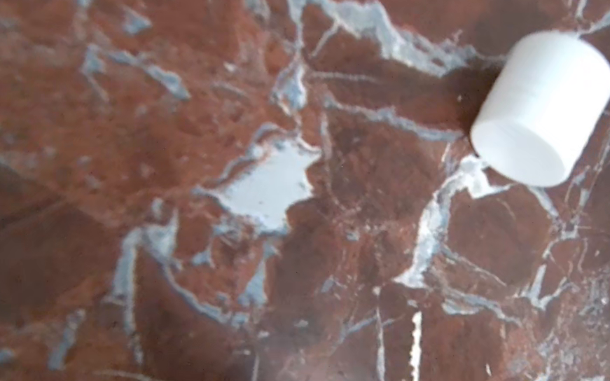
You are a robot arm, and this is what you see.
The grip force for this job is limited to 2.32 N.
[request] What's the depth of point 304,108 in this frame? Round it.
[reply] 10 cm
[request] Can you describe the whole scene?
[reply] A plain white cylinder lies on a reddish-brown surface with a marble-like pattern. Irregular grey and white veins and patches run across the surface. The view is slightly blurry.
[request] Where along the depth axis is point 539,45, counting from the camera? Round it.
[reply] 10 cm
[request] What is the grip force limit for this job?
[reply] The grip force limit is 2.32 N.
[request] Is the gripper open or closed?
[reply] It can't be told, because no gripper fingers or jaws are visible in the photo.
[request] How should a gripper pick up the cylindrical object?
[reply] Close gently on its curved sides so that it doesn't slip or roll away.
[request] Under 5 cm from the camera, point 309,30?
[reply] no
